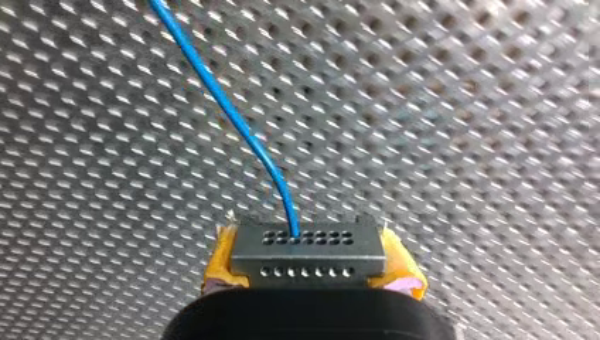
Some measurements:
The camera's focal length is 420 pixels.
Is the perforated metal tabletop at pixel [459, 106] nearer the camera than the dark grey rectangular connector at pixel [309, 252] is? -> no
